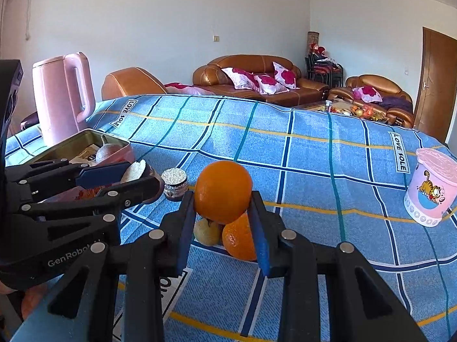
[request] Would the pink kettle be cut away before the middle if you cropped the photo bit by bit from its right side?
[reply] no
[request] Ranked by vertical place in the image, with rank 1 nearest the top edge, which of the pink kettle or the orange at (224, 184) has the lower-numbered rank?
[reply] the pink kettle
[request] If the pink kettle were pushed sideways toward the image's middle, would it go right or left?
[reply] right
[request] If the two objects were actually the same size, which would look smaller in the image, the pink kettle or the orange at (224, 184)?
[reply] the pink kettle
